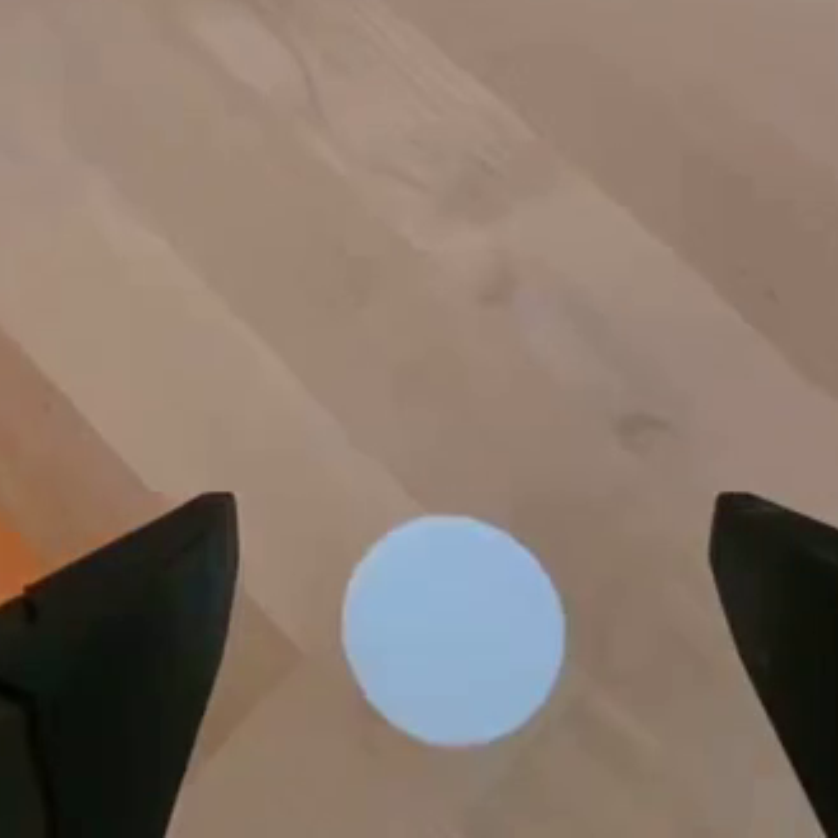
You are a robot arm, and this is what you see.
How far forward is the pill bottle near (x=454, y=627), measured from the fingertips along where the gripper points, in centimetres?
Still 7.4 cm.
